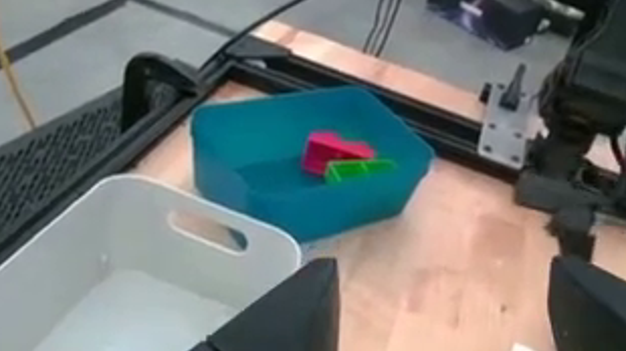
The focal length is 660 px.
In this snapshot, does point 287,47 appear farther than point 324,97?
Yes

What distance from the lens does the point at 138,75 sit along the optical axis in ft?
2.182

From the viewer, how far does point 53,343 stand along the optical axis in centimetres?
42.0

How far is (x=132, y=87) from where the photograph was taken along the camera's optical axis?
676 mm

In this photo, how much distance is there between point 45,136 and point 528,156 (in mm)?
719

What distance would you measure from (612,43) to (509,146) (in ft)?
0.518

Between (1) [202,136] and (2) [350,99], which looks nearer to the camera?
(1) [202,136]

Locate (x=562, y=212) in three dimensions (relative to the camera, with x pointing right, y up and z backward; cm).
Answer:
(15.5, -2.3, -39.2)

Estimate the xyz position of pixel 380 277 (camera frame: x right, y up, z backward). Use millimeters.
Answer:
(56, -82, -528)

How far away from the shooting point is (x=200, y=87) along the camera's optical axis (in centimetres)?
66.2

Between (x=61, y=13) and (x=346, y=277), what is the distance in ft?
7.835

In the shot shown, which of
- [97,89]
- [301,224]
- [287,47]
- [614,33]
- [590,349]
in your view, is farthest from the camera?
[97,89]

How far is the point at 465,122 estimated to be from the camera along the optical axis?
2.378 ft

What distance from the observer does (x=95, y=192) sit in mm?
425

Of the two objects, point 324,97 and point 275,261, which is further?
point 324,97

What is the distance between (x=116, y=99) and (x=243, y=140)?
61.5 cm

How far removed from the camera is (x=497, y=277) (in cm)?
55.5

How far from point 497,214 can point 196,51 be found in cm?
211.3

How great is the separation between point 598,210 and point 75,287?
33.5 cm

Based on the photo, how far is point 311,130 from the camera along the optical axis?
24.61 inches

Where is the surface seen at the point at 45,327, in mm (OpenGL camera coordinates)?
(-162, -93, -419)

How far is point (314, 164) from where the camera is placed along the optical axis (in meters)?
0.614

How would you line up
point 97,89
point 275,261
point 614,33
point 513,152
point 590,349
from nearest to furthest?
point 590,349 < point 275,261 < point 614,33 < point 513,152 < point 97,89
